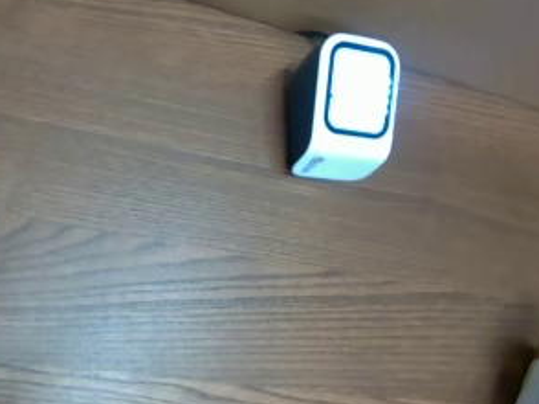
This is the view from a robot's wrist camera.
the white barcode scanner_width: 10.4 centimetres.
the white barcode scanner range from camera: 55.4 centimetres.
